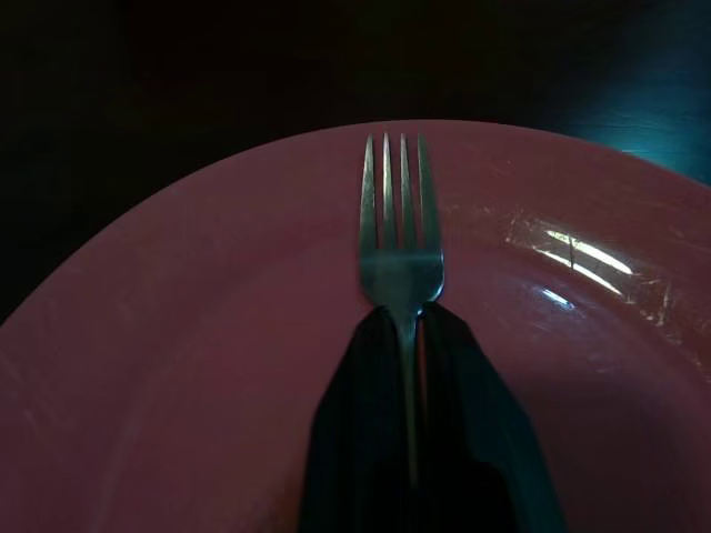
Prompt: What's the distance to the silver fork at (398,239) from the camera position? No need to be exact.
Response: Approximately 13 cm.

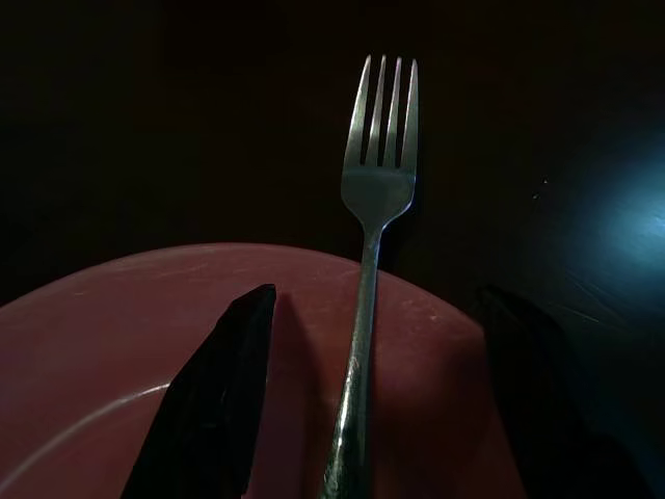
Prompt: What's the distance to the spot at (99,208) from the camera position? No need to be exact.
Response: Approximately 15 cm.

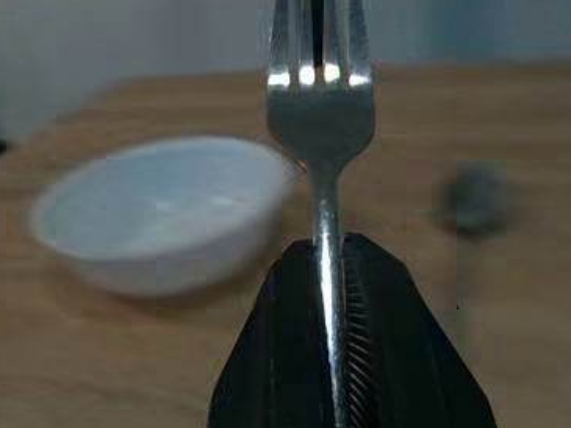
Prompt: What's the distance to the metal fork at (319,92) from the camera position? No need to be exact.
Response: Approximately 13 cm.

